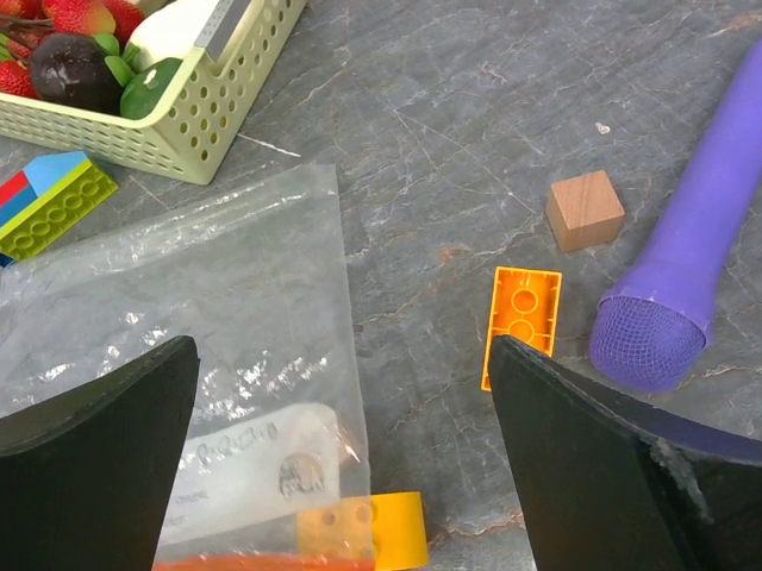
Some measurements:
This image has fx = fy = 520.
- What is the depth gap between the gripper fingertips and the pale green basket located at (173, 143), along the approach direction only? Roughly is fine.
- 197 millimeters
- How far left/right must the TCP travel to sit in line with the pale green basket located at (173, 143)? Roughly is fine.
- left 110 millimeters
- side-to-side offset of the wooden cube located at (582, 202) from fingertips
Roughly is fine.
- right 126 millimeters
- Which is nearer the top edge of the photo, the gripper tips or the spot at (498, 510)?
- the gripper tips
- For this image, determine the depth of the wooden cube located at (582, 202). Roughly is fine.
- 272 millimeters
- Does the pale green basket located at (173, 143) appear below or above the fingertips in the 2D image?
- above
